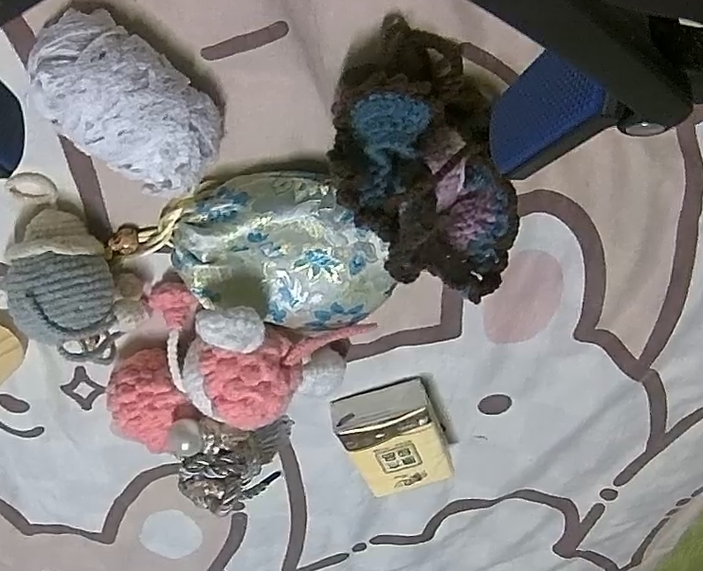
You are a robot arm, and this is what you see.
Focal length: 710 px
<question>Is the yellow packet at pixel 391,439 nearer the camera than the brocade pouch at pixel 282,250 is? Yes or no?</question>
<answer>No.</answer>
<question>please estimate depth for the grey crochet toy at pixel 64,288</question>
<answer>Approx. 0.282 m.</answer>
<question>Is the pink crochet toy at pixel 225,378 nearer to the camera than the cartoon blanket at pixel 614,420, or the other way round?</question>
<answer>The pink crochet toy.</answer>
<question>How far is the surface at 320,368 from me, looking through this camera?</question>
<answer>Approx. 0.342 m.</answer>
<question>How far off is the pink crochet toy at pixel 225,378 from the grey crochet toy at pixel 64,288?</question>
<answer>Approx. 0.082 m.</answer>
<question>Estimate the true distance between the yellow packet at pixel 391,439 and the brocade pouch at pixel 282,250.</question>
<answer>Approx. 0.146 m.</answer>
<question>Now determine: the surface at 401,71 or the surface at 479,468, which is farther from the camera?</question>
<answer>The surface at 479,468.</answer>
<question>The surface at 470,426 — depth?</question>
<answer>Approx. 0.424 m.</answer>
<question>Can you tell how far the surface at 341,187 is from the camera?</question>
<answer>Approx. 0.258 m.</answer>
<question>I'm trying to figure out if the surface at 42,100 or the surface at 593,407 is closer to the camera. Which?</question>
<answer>The surface at 42,100.</answer>
